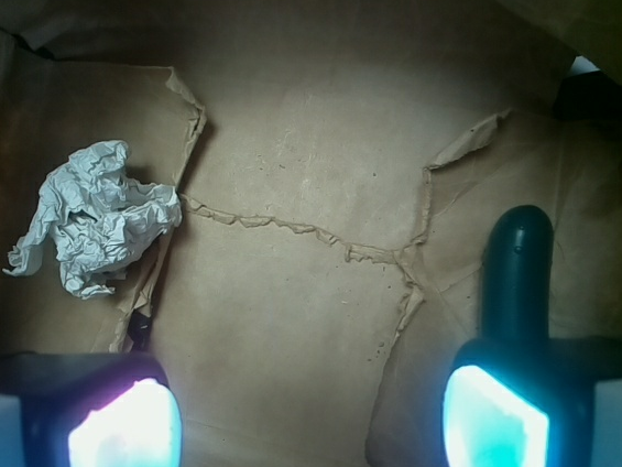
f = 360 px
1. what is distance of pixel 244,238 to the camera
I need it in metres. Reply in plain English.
The camera is separated from pixel 244,238 by 0.153 m.
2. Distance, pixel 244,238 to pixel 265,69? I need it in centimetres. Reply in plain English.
The estimated distance from pixel 265,69 to pixel 244,238 is 7.4 cm.
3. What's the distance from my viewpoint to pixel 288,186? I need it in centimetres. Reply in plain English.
The distance from the camera to pixel 288,186 is 15.4 cm.
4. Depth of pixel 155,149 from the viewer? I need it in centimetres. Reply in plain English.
Along the camera's viewing axis, pixel 155,149 is 15.7 cm out.
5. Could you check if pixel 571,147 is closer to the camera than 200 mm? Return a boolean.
True
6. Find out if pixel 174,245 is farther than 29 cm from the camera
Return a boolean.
False
